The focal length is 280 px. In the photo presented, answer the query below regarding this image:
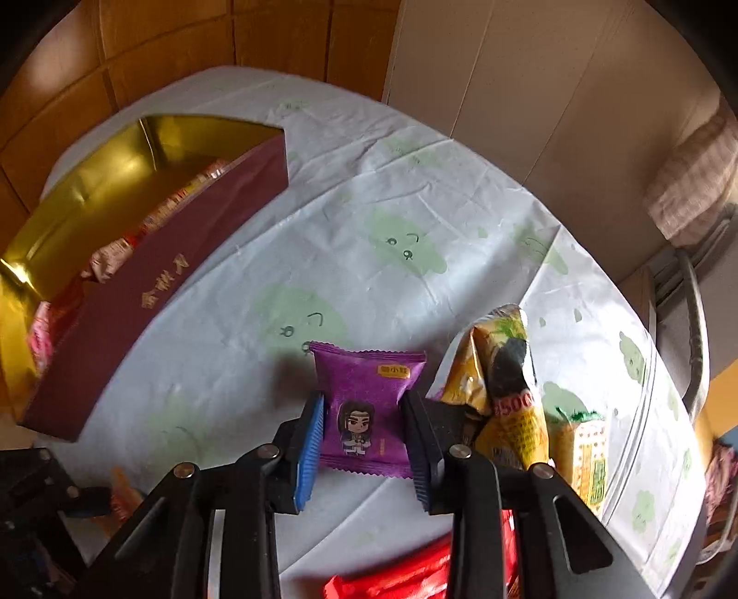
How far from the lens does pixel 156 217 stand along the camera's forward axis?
153 millimetres

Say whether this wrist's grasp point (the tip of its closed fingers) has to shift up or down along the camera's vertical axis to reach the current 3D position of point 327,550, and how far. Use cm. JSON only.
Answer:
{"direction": "down", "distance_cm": 7.8}

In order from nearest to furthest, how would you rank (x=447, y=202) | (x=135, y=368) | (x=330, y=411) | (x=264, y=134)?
1. (x=330, y=411)
2. (x=135, y=368)
3. (x=264, y=134)
4. (x=447, y=202)

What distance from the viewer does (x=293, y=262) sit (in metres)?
0.176

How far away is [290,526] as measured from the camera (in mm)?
112

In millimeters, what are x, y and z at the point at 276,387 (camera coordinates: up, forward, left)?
(-35, 143, 45)

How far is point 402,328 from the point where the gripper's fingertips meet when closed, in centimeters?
5.4

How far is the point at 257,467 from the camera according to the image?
68 mm

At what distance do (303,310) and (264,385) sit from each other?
4.9 centimetres

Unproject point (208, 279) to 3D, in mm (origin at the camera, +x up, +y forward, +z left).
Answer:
(28, 165, 101)

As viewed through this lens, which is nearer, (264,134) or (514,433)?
(514,433)

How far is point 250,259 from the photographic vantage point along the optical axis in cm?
17.5

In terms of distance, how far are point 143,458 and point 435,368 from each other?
0.593 ft

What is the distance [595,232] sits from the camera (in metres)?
0.805

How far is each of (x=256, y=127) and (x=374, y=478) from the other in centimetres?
25.8

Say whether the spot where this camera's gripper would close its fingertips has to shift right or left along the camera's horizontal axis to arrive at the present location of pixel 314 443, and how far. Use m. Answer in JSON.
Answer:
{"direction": "left", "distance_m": 0.018}

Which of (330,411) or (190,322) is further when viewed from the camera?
(190,322)

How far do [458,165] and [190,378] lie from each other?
30.3cm

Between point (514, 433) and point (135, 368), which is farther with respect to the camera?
point (135, 368)

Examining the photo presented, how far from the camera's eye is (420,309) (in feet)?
0.569

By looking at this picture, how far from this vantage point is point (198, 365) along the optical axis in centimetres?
14.1

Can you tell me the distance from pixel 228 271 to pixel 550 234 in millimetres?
289

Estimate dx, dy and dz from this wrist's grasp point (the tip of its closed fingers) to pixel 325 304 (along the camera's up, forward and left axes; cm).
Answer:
(4.7, 3.7, 2.3)

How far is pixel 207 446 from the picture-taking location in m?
0.123

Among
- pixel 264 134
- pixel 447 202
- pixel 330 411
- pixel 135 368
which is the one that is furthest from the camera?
pixel 447 202

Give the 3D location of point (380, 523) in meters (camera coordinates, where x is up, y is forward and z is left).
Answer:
(-0.102, 0.117, -0.009)

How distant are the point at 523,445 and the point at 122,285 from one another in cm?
21.8
